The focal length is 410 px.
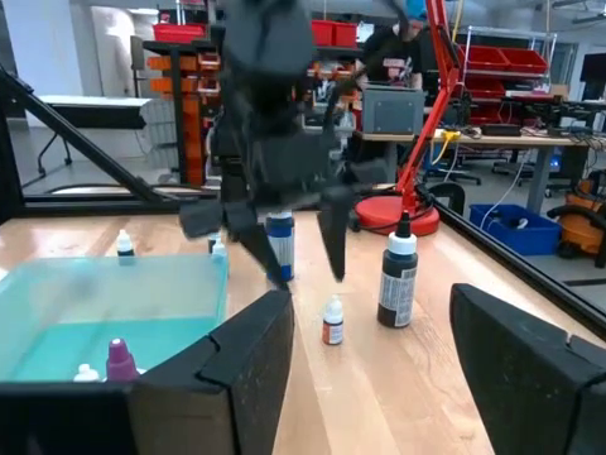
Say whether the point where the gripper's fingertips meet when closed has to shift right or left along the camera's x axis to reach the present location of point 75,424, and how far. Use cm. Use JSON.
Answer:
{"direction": "left", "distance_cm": 3.9}

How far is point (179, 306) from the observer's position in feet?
1.38

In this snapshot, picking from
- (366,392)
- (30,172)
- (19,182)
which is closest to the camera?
(366,392)

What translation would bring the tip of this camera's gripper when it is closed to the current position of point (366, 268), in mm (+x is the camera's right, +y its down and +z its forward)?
(64, 33, 415)

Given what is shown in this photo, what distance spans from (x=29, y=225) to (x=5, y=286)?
34.3 centimetres

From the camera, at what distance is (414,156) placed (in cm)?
65.0

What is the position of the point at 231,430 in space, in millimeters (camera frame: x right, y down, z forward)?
(-10, 30, 61)

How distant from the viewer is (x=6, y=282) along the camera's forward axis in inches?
13.54

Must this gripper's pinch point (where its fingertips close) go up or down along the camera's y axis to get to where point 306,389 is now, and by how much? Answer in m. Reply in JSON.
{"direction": "down", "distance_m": 0.108}

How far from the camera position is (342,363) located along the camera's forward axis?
35.1 cm

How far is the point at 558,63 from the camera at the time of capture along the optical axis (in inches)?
164.77

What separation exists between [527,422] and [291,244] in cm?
41.3

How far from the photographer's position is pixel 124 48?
4162 mm

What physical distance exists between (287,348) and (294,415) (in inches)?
9.05

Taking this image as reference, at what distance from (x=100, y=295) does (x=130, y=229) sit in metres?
0.23

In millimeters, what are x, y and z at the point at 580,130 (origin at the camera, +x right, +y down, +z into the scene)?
(1934, -675, 2702)

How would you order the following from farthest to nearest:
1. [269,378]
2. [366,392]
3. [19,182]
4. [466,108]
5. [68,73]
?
[68,73] > [466,108] > [19,182] > [366,392] > [269,378]

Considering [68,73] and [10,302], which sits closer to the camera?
[10,302]

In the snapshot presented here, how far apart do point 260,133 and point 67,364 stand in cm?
25.0

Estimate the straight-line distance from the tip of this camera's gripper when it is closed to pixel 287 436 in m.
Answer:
0.21

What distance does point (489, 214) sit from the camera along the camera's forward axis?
2547mm

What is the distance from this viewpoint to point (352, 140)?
7.309 ft

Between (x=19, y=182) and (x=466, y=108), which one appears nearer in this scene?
(x=19, y=182)

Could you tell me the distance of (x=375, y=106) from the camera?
80.22 inches

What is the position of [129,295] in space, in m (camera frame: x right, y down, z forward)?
(-0.167, 0.066, 0.410)

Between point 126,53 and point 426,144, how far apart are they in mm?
4307

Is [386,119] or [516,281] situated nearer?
[516,281]
